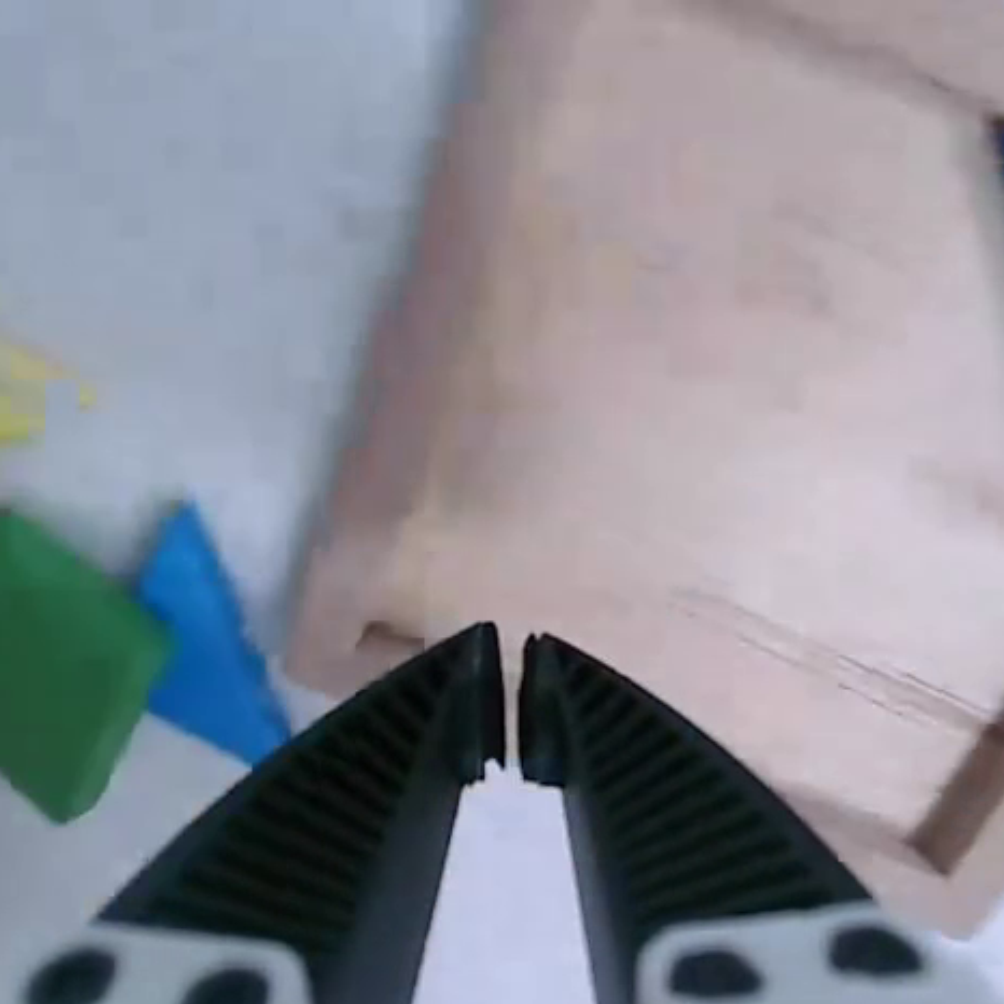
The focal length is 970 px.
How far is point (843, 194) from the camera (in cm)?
13.2
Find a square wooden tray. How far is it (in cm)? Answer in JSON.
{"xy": [701, 431], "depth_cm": 14.3}
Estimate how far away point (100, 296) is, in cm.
13.6
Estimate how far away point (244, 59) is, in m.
0.126
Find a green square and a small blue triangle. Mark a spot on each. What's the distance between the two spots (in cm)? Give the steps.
Green square: pixel (22, 658), depth ≈ 14.5 cm
Small blue triangle: pixel (207, 649), depth ≈ 15.0 cm
Difference across the image ≈ 2.6 cm
Depth difference = 15.0 - 14.5 = 0.5 cm
Straight-line distance = √(difference across the image² + depth difference²) = √(2.6² + 0.5²) = 2.6 cm
